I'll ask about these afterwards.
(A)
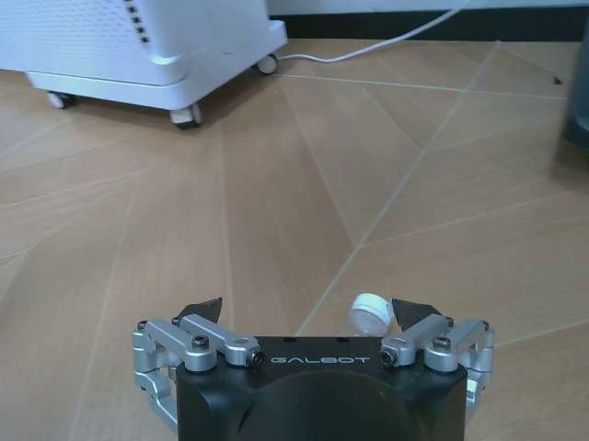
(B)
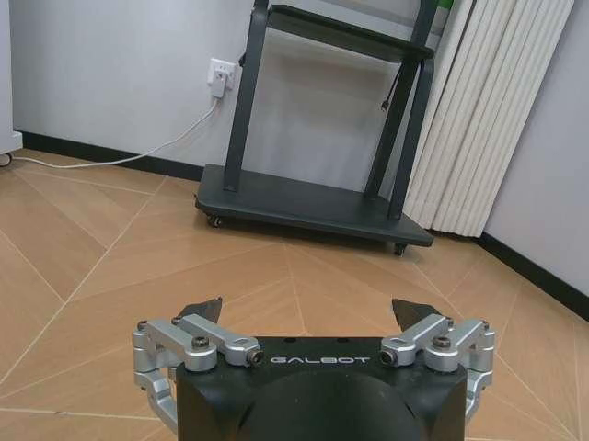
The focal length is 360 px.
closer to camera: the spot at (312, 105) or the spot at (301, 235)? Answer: The spot at (301, 235), it seems.
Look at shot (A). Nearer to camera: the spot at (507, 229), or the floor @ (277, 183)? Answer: The spot at (507, 229) is closer to the camera.
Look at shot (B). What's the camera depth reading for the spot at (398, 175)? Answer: Maybe 44.8 inches.
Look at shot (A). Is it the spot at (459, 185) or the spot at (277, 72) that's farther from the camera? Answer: Probably the spot at (277, 72).
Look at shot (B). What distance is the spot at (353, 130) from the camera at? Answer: Around 54.1 inches.
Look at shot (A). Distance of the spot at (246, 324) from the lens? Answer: I'd estimate 14.0 inches.
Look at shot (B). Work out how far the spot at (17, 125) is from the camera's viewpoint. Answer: 48.9 inches from the camera.
